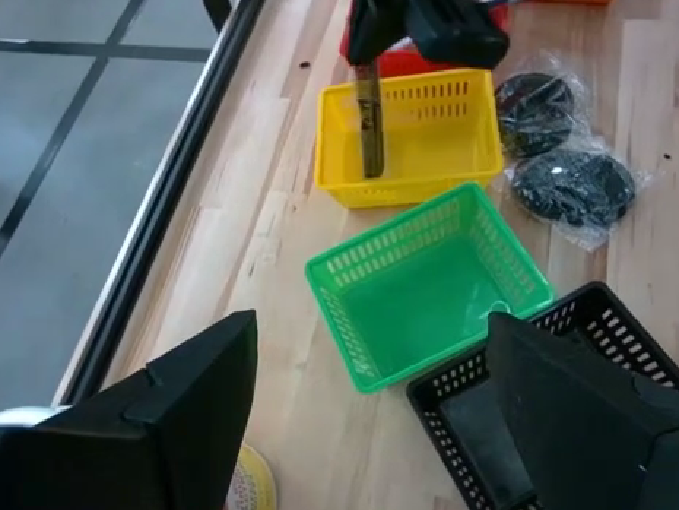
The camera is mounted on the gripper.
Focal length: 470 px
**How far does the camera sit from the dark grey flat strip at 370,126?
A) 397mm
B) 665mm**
A

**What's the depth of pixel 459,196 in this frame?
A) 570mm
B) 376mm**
B

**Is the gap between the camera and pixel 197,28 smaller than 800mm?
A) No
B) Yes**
A

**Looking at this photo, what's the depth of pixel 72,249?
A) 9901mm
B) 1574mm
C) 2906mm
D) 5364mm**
B

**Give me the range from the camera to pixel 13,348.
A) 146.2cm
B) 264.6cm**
A

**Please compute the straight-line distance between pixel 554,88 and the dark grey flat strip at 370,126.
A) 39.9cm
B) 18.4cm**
B

